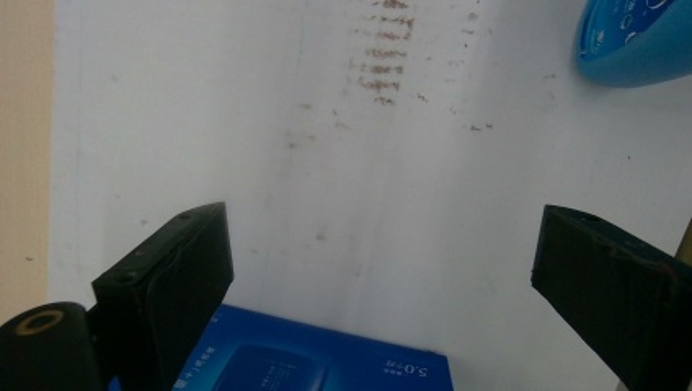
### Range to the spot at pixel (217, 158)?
approximately 11.2 inches

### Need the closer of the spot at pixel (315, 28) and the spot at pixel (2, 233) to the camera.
the spot at pixel (315, 28)

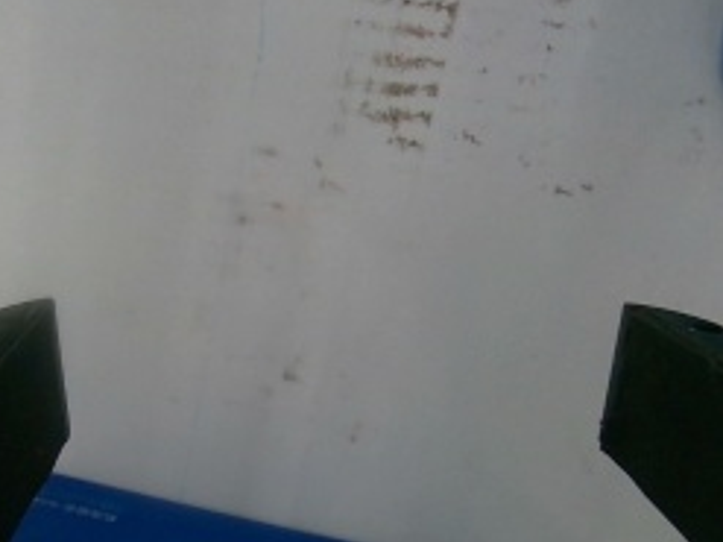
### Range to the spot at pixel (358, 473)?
approximately 12.0 inches

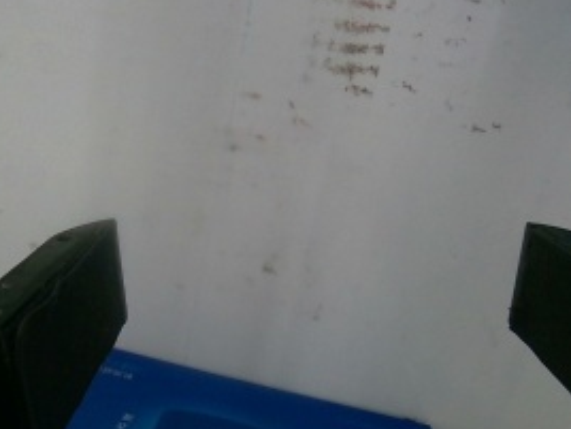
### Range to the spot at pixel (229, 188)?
approximately 10.8 inches

